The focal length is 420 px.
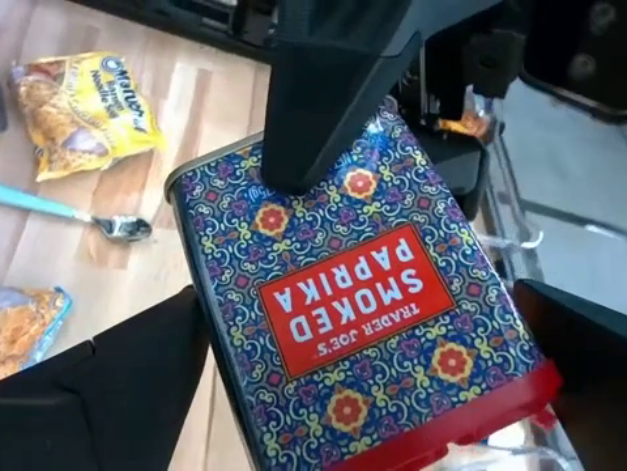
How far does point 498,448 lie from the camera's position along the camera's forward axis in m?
0.437

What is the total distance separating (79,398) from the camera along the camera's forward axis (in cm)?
6.0

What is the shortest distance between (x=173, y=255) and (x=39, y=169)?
14.0 centimetres

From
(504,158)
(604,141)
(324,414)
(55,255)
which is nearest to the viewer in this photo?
(324,414)

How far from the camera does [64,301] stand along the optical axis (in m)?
0.337

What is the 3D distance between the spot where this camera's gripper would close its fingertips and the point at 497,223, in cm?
54.2

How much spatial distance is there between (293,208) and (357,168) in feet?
0.059

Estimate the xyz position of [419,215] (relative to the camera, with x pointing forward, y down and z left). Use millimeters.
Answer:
(94, -5, -24)

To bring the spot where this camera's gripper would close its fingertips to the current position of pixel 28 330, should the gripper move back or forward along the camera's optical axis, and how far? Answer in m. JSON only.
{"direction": "forward", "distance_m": 0.198}

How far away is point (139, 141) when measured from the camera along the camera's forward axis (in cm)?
42.4

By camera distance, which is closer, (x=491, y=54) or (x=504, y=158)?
(x=491, y=54)

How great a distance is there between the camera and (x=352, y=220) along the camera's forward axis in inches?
3.76

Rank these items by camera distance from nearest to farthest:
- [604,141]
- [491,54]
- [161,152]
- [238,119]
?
[491,54], [161,152], [238,119], [604,141]

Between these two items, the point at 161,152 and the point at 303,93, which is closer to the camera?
the point at 303,93

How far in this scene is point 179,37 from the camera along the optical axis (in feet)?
1.812

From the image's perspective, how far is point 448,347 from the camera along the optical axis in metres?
0.082

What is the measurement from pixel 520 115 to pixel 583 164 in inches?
18.77

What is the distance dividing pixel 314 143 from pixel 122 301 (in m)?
0.340

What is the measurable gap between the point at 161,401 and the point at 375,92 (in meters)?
0.078

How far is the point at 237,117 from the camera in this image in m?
0.525

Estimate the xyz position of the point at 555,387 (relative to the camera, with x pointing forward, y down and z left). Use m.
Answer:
(0.079, 0.029, -0.046)

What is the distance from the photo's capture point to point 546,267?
1.904m

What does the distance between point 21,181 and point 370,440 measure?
0.427 m

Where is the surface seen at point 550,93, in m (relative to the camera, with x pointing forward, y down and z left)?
(0.153, -0.053, -0.088)

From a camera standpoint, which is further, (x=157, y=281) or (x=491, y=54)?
(x=157, y=281)

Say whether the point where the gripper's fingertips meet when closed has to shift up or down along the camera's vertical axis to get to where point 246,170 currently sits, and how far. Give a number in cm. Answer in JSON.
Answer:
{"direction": "up", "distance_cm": 3.3}

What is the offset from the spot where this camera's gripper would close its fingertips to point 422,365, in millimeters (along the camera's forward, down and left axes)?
(-27, 7, -6)
